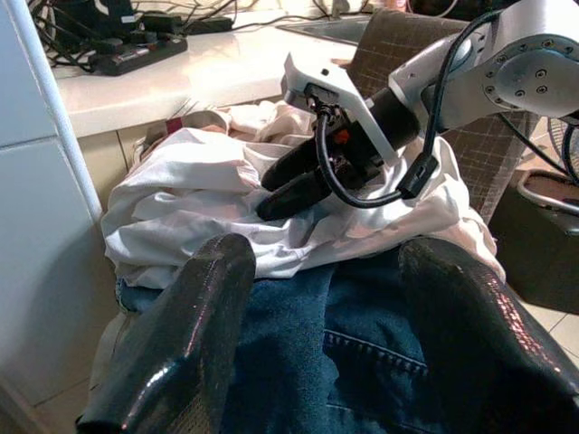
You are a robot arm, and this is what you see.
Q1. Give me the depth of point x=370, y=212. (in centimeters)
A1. about 29.6 centimeters

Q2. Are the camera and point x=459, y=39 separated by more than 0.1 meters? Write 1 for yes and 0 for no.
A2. 1

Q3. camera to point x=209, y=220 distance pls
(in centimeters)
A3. about 27.4 centimeters

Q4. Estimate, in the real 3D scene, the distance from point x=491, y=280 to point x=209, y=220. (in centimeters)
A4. about 22.8 centimeters

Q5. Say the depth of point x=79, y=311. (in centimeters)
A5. about 36.8 centimeters

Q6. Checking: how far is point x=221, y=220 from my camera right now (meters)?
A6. about 0.277 meters

